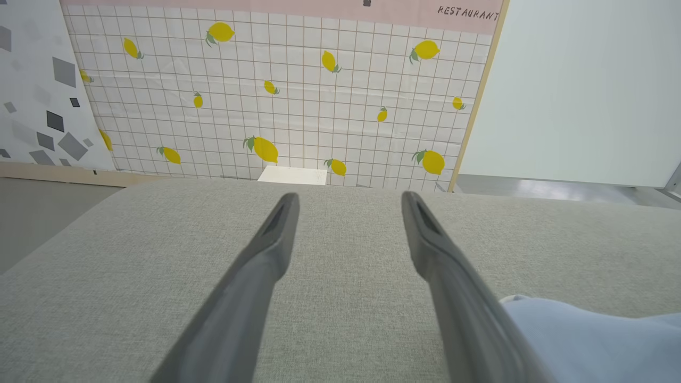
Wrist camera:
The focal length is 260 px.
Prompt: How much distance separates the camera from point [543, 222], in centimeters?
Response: roughly 35.5 centimeters

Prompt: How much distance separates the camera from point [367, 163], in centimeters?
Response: roughly 91.9 centimeters

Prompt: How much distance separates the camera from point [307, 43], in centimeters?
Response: roughly 73.4 centimeters

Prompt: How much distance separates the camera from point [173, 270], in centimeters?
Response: roughly 24.6 centimeters

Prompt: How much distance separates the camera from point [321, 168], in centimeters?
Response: roughly 93.1 centimeters

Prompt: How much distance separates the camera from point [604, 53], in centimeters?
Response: roughly 86.0 centimeters

